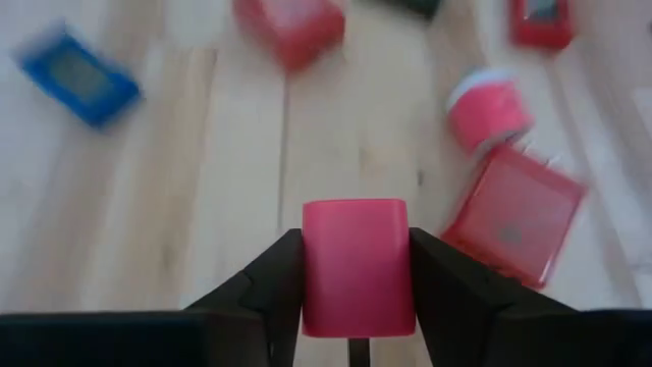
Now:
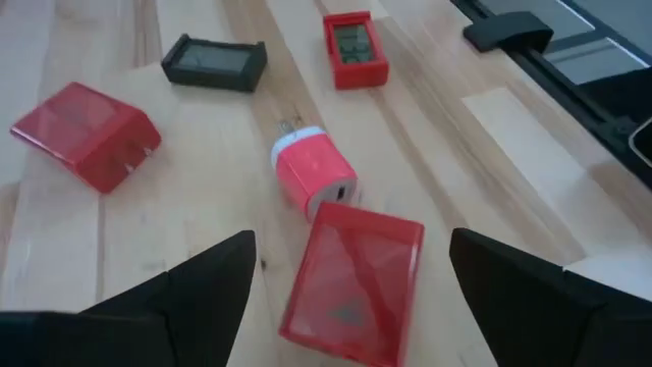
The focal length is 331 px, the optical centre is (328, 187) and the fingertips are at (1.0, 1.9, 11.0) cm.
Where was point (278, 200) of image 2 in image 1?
[439, 128]
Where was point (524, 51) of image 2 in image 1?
out of view
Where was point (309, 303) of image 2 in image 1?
[477, 219]
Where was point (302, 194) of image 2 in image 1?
[480, 132]
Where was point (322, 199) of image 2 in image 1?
[496, 141]
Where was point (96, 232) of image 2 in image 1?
[281, 109]
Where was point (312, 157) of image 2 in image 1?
[501, 104]
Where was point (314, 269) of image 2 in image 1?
[485, 194]
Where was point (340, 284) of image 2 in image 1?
[506, 212]
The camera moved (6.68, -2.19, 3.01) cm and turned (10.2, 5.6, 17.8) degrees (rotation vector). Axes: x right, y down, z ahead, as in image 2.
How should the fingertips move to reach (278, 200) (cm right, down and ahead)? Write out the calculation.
Same point in image 1: (439, 128)
Lens distortion: small
Without the rotation = (439, 128) rotated by (-10.2, -5.6, -17.8) degrees = (389, 163)
Disparity in x = 389 - 278 = 111 px
Pixels from centre = 389 - 328 = 61 px
Depth = (focal length · move right - pixels from centre · move ahead) / disparity = (331 · 6.68 - 61 · 3.01) / 111 = (2211.08 - 183.61) / 111 = 2027.47 / 111 = 18.3 cm
Right of the camera = (x - centre x) · depth / focal length = (278 - 328) · 18.3 / 331 = -2.8 cm
Down from the camera = (y - centre y) · depth / focal length = (200 - 187) · 18.3 / 331 = 0.7 cm
From the fingertips = (right, down, depth) - fingertips = (-2.8, 0.7, 18.3) - (1.0, 1.9, 11.0) = (-3.8, -1.2, 7.3) cm
Between the fingers? no
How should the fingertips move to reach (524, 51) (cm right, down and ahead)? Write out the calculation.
Same point in image 1: out of view, so can't triangulate
Depth ≈ 23.8 cm
Right of the camera ≈ 14.3 cm
Down from the camera ≈ -9.9 cm
From the fingertips = (right, down, depth) - fingertips = (14.3, -9.9, 23.8) - (1.0, 1.9, 11.0) = (13.3, -11.8, 12.8) cm
Between the fingers? no
